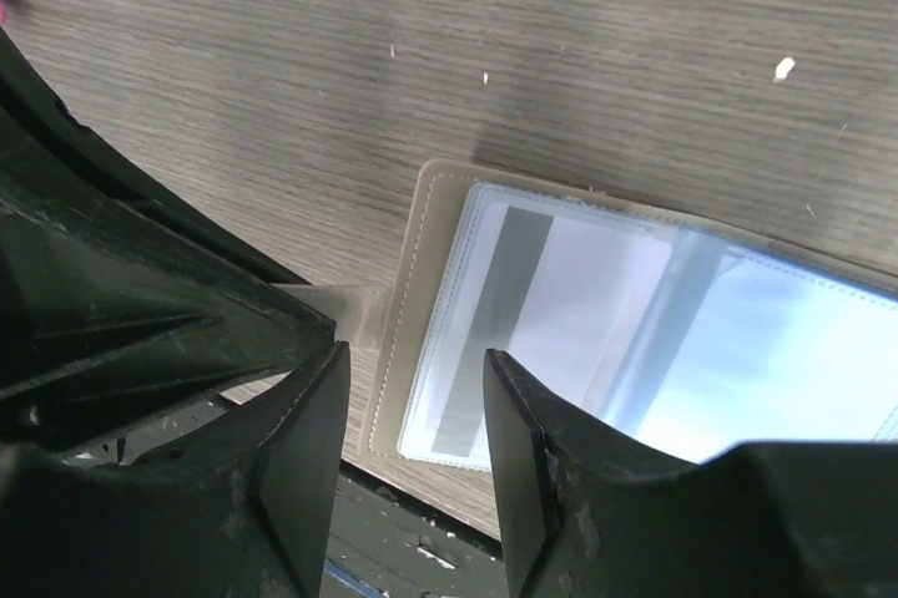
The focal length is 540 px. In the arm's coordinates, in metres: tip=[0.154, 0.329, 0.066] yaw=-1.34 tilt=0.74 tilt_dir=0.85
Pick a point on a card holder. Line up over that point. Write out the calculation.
Card holder: pixel (689, 336)
Where the gripper would land: (435, 344)
Offset right in the image ≈ 0.067 m
Offset up in the image ≈ 0.007 m
Image right, in the arm's axes = (cos(yaw), sin(yaw)) = (cos(-1.34), sin(-1.34)) = (0.229, -0.973)
Image up, in the arm's axes = (-sin(yaw), cos(yaw)) = (0.973, 0.229)
Move = offset right · image right + offset up · image up = 0.067 · (0.229, -0.973) + 0.007 · (0.973, 0.229) = (0.022, -0.064) m
New position = tip + move = (0.154, 0.329) + (0.022, -0.064) = (0.176, 0.265) m
Length of the move = √(0.022² + (-0.064)²) = 0.068 m
Lined up before the move (within 0.02 m)? 0.068 ≥ 0.02, so no
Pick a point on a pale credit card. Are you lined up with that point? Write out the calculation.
Pale credit card: pixel (570, 312)
Where the gripper would land: (435, 344)
Offset right in the image ≈ 0.035 m
Offset up in the image ≈ 0.010 m
Image right, in the arm's axes = (cos(yaw), sin(yaw)) = (cos(-1.34), sin(-1.34)) = (0.229, -0.973)
Image up, in the arm's axes = (-sin(yaw), cos(yaw)) = (0.973, 0.229)
Move = offset right · image right + offset up · image up = 0.035 · (0.229, -0.973) + 0.010 · (0.973, 0.229) = (0.018, -0.032) m
New position = tip + move = (0.154, 0.329) + (0.018, -0.032) = (0.172, 0.297) m
Length of the move = √(0.018² + (-0.032)²) = 0.037 m
Lined up (within 0.02 m)? 0.037 ≥ 0.02, so no
